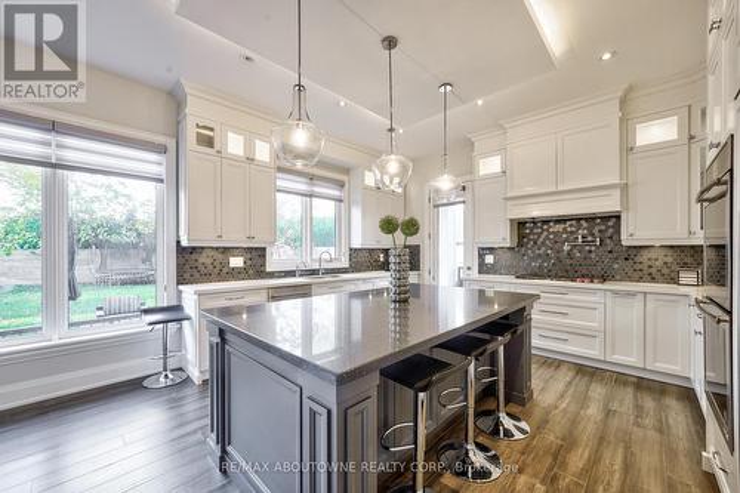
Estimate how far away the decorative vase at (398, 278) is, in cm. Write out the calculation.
Edges: (399, 246), (400, 303)
True size: about 41.3 cm
Size in the image = sqrt((400 - 399)^2 + (303 - 246)^2) = 57 px
Focal length: about 310 px
Distance from the camera = focal length * true size / size in the image = 310 * 41.3 / 57 = 224.6 cm
